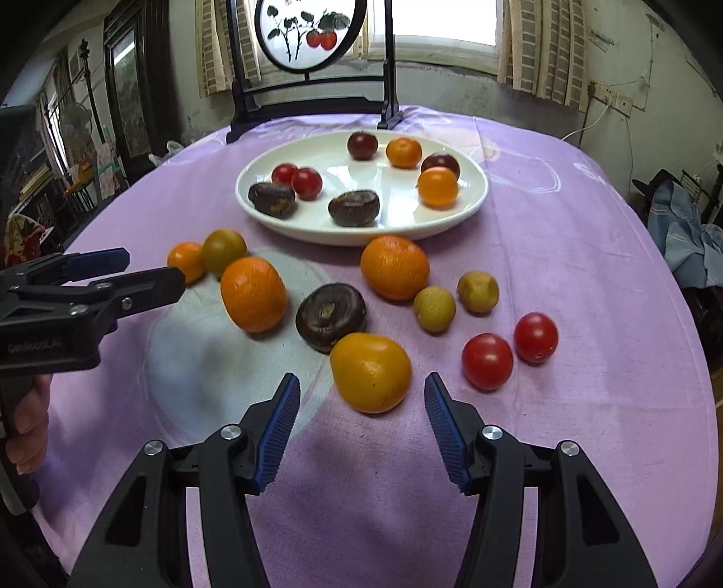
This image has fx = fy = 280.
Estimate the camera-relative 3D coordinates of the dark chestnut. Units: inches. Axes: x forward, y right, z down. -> (6.1, -0.7, 0.2)
